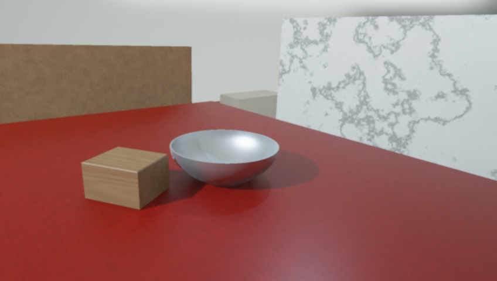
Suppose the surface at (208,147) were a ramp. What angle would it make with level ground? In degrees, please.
50 deg
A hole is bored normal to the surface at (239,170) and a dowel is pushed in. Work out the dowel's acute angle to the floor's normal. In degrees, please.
71 deg
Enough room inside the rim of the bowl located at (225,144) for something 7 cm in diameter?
yes
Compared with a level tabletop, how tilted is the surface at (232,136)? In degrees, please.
73 deg
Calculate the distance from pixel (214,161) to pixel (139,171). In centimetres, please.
13 cm
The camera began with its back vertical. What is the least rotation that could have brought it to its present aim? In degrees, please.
17 deg
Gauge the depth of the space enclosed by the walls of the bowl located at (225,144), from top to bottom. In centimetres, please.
3 cm
